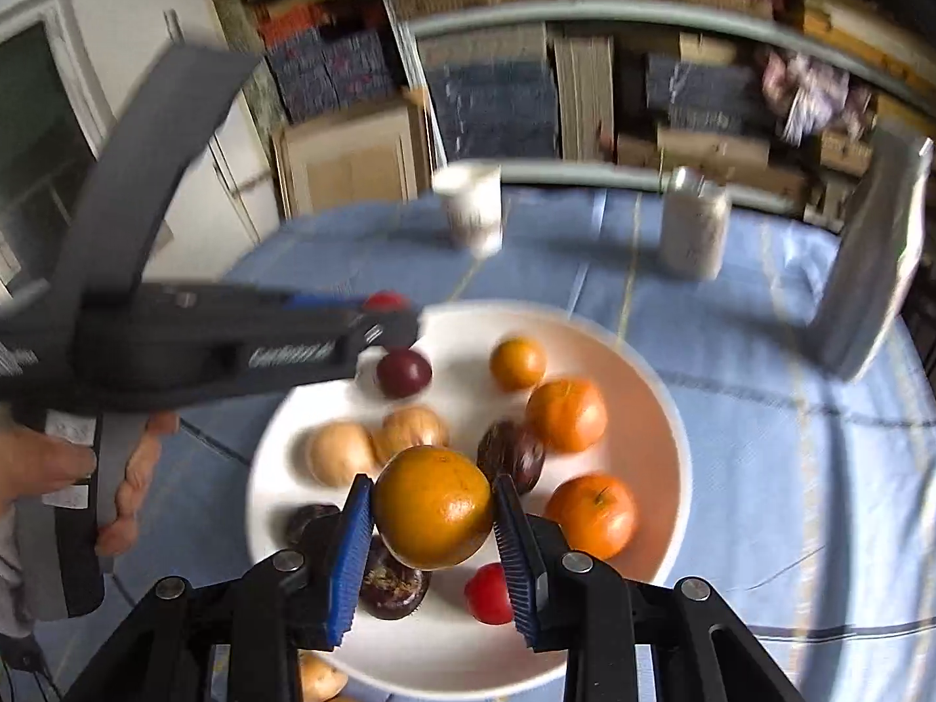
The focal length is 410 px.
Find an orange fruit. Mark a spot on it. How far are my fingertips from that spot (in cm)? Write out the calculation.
Where the fingertips would meet: at (438, 495), depth ≈ 12.9 cm
Orange fruit: at (434, 508), depth ≈ 10.4 cm
Forward = object depth - fingertip depth = 10.4 - 12.9 = -2.5 cm
Right of the fingertips ≈ -0.1 cm
Down from the fingertips ≈ -0.3 cm
Total distance = √(forward² + right² + down²) = √((-2.5)² + (-0.1)² + (-0.3)²) = 2.5 cm
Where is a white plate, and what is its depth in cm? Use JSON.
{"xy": [662, 409], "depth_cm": 20.1}
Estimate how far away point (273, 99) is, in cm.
121.9
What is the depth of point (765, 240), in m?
0.32
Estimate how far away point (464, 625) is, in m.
0.18
